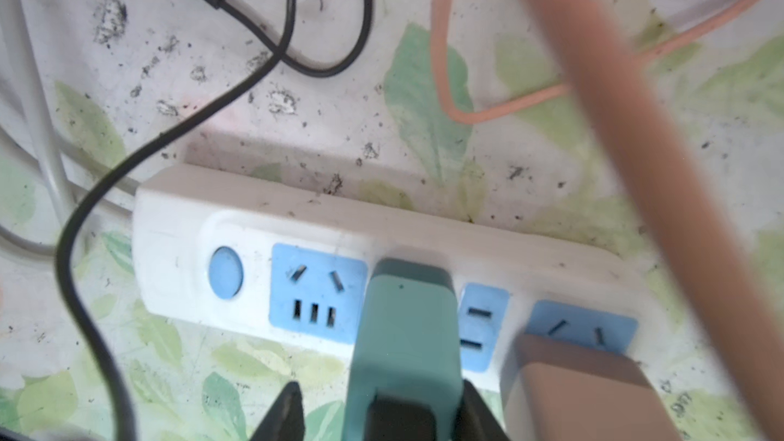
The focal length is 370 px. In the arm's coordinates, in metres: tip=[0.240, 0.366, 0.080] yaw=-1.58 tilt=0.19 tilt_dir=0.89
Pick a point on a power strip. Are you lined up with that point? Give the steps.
Power strip: at (180, 230)
Where the gripper would land: (372, 401)
Error right in the image ≈ -0.072 m
Error up in the image ≈ 0.024 m
Image right, in the arm's axes = (cos(yaw), sin(yaw)) = (cos(-1.58), sin(-1.58)) = (-0.009, -1.000)
Image up, in the arm's axes = (-sin(yaw), cos(yaw)) = (1.000, -0.009)
Move = error right * image right + error up * image up = -0.072 * (-0.009, -1.000) + 0.024 * (1.000, -0.009) = (0.025, 0.072) m
Target = tip + move = (0.240, 0.366) + (0.025, 0.072) = (0.265, 0.438) m
Distance to move = sqrt(0.025^2 + 0.072^2) = 0.076 m
Lined up (within 0.02 m)? 0.076 >= 0.02, so no
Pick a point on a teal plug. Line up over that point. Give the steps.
Teal plug: at (402, 327)
Where the gripper would land: (372, 401)
Error right in the image ≈ 0.007 m
Error up in the image ≈ 0.016 m
Image right, in the arm's axes = (cos(yaw), sin(yaw)) = (cos(-1.58), sin(-1.58)) = (-0.009, -1.000)
Image up, in the arm's axes = (-sin(yaw), cos(yaw)) = (1.000, -0.009)
Move = error right * image right + error up * image up = 0.007 * (-0.009, -1.000) + 0.016 * (1.000, -0.009) = (0.016, -0.007) m
Target = tip + move = (0.240, 0.366) + (0.016, -0.007) = (0.256, 0.359) m
Distance to move = sqrt(0.016^2 + (-0.007)^2) = 0.017 m
Lined up before the move (within 0.02 m)? 0.017 < 0.02, so yes
